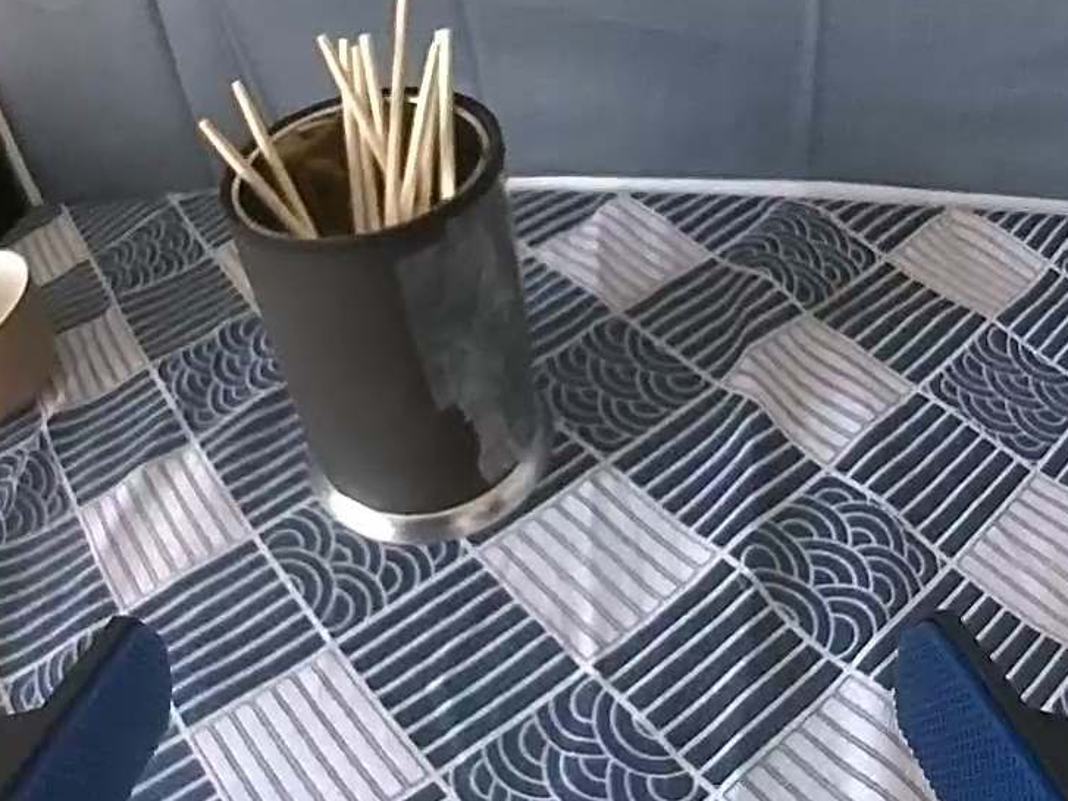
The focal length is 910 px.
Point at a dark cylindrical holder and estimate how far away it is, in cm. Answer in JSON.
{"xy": [395, 331], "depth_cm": 32.1}
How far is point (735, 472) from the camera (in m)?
0.403
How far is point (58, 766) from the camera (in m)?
0.078
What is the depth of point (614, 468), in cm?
41.9
